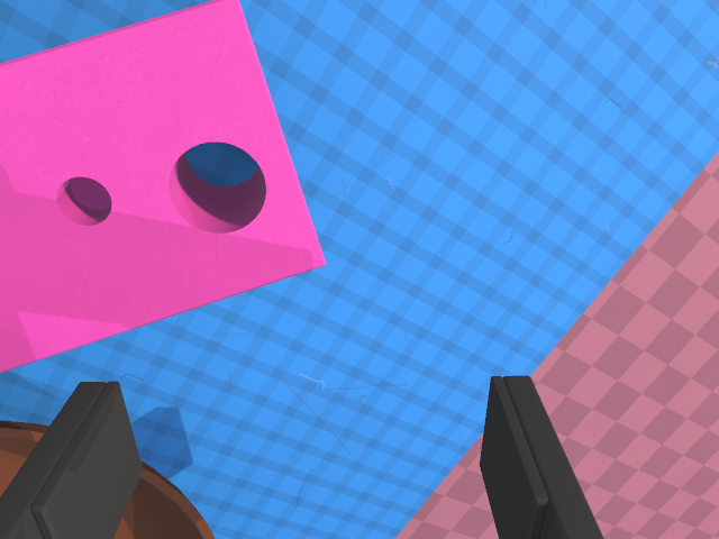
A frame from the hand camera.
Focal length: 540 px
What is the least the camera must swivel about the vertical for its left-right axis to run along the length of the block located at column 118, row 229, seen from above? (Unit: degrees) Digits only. 15
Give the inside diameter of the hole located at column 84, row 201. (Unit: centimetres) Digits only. 1
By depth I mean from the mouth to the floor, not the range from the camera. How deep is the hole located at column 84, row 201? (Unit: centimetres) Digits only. 1
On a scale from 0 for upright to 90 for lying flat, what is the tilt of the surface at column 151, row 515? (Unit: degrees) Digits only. 64
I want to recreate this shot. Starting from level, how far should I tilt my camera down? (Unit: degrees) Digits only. 63
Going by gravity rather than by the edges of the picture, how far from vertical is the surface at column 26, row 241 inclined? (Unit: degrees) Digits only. 90
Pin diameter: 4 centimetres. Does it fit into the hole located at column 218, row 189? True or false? False.
